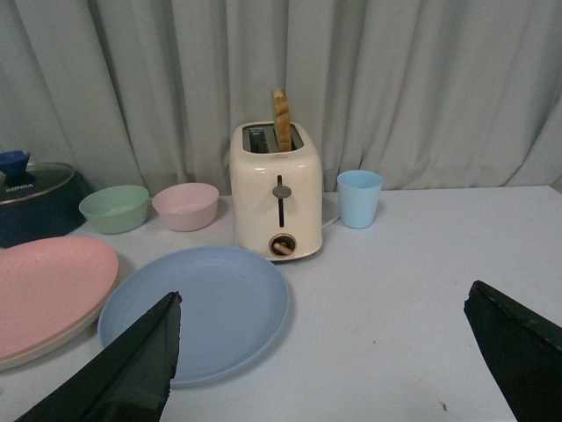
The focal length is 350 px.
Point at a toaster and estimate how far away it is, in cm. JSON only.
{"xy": [276, 185], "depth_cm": 46.1}
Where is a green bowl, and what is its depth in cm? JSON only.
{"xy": [127, 200], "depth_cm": 67.9}
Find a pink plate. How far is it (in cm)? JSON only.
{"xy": [57, 280], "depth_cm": 50.3}
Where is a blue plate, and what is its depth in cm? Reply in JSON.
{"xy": [233, 290], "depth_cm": 48.1}
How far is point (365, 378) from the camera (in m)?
0.369
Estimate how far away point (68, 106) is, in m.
0.598
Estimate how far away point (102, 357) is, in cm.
7.3
